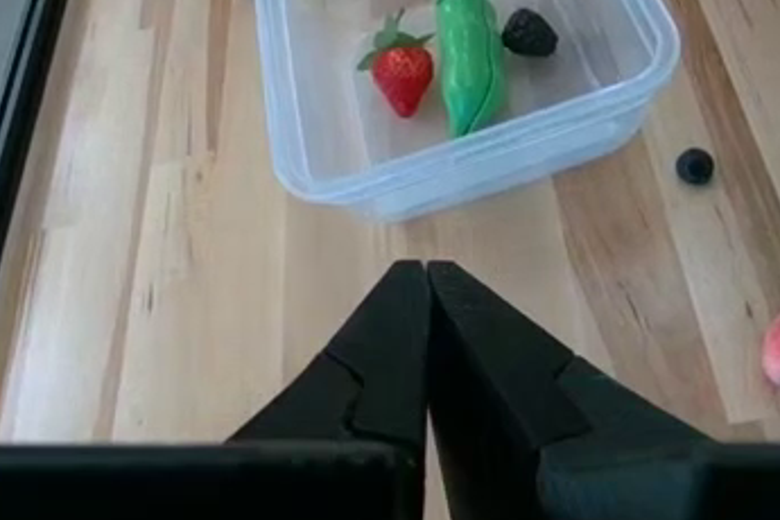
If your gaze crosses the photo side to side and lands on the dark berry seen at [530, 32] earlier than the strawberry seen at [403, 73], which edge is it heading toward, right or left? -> left
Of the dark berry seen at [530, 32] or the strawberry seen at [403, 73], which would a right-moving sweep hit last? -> the dark berry
